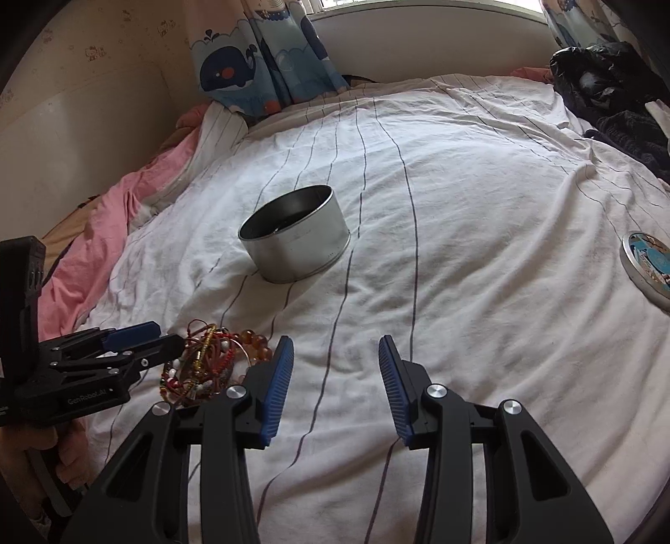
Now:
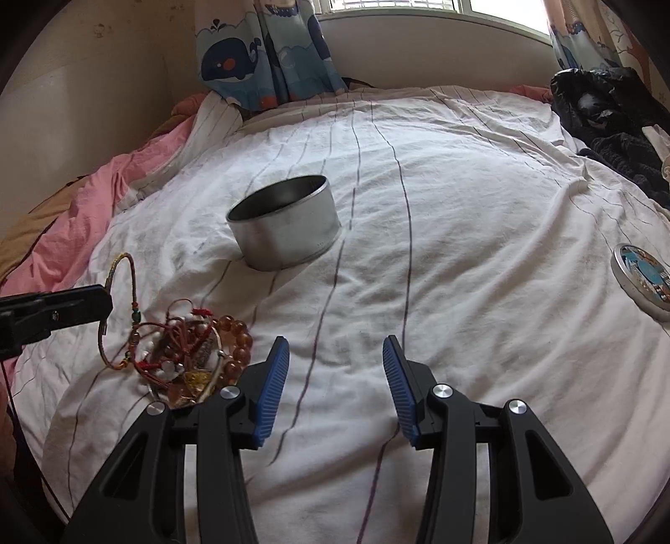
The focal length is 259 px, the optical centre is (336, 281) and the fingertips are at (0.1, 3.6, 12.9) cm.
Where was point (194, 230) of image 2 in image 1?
[209, 246]
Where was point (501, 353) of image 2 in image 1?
[504, 355]
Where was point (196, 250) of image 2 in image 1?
[213, 266]
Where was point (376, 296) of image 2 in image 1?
[385, 303]
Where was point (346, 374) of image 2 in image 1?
[358, 380]
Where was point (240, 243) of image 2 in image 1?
[253, 258]
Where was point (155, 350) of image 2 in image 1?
[182, 367]
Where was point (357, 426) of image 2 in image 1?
[368, 428]
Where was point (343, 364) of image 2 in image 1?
[355, 370]
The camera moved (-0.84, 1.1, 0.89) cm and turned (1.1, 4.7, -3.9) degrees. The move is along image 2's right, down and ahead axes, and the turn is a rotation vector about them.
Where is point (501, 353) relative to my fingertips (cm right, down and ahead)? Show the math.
In image 1: (504, 355)
Lens distortion: large, but it has little effect on this depth
Without the rotation = (504, 355) rotated by (-1.1, -4.7, 3.9) degrees = (471, 367)
Parallax in x = 471 − 501 = -30 px
Pixels from centre = 471 − 336 = 135 px
Depth = (focal length × move right − pixels from centre × move ahead) ÷ parallax = (259 × (-0.84) − 135 × 0.89) ÷ (-30) = (-217.56 − 120.15) ÷ (-30) = -337.71 ÷ (-30) = 11.3 cm
Right of the camera ≈ 8.7 cm
Down from the camera ≈ 3.8 cm
From the fingertips = (right, down, depth) − fingertips = (8.7, 3.8, 11.3) − (0.1, 3.6, 12.9) = (8.6, 0.2, -1.6) cm
If I closed now, would that point be between the fingertips? no
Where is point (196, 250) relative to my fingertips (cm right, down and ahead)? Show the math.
In image 1: (213, 266)
Lens distortion: too large to triangulate
Depth by eye ≈ 23.8 cm
Right of the camera ≈ -14.4 cm
Down from the camera ≈ -3.2 cm
From the fingertips = (right, down, depth) − fingertips = (-14.4, -3.2, 23.8) − (0.1, 3.6, 12.9) = (-14.5, -6.8, 10.9) cm
If I closed now, would that point be between the fingertips? no
